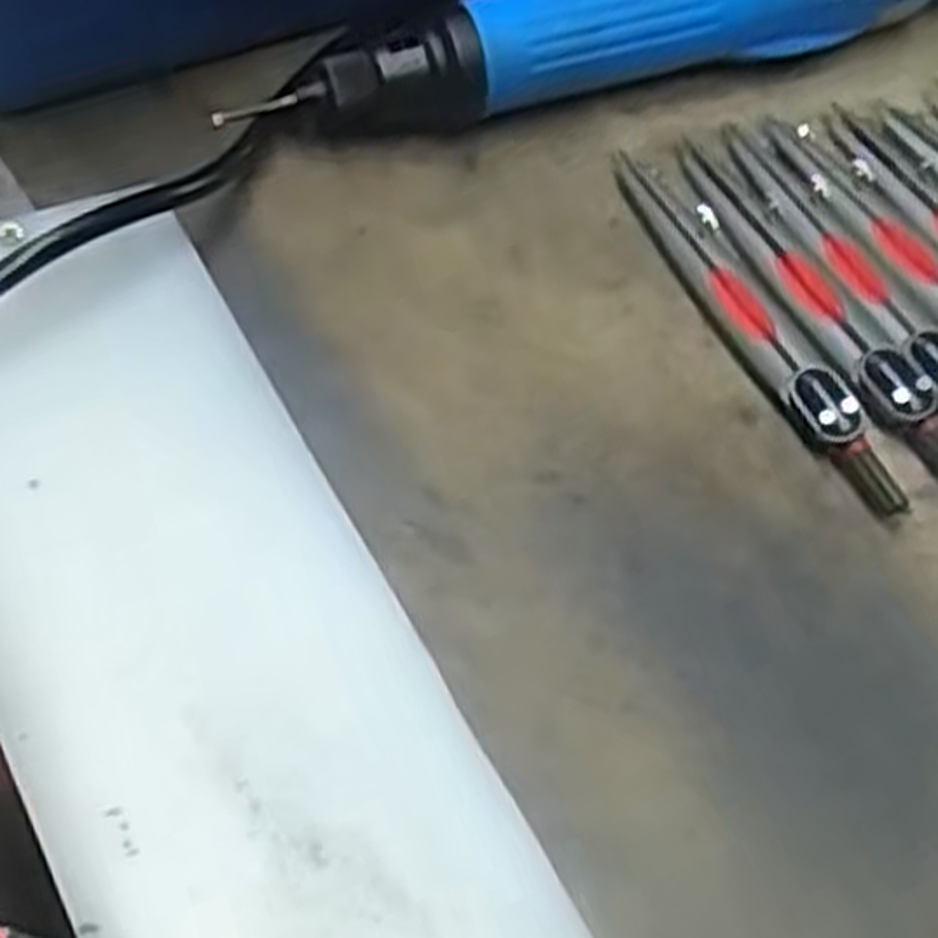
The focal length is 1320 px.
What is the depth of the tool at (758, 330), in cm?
35.9
